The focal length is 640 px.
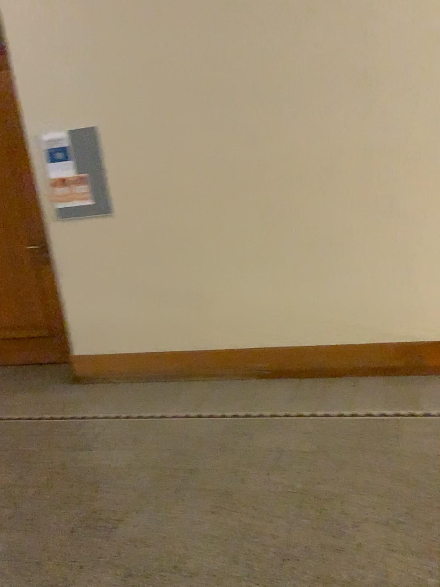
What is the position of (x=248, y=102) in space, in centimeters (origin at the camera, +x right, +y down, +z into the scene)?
(18, -120, 408)

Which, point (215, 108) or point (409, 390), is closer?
point (409, 390)

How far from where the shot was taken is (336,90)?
388 centimetres

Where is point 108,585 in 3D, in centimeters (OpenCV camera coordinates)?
(-43, 113, 248)

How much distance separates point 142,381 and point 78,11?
8.37 ft

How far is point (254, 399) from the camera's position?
4.12 m

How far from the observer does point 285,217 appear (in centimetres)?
419

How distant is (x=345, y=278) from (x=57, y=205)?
212 centimetres

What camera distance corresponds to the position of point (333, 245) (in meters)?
4.13

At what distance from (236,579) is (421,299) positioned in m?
2.27

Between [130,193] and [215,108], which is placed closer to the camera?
[215,108]

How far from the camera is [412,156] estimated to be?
3.83 metres

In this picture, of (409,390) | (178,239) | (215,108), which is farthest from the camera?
(178,239)

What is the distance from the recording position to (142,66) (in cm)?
425

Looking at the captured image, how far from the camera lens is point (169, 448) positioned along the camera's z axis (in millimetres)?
3597

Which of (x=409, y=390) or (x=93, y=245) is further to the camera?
(x=93, y=245)

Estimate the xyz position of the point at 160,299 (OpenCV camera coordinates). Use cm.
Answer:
(-43, 5, 463)

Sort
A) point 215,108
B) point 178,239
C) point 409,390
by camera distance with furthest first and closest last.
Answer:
point 178,239 > point 215,108 > point 409,390

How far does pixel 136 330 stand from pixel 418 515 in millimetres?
2660

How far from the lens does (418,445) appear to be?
3201 mm

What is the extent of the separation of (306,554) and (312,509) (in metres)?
0.32

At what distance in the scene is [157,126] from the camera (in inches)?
170

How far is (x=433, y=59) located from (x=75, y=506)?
10.1 feet
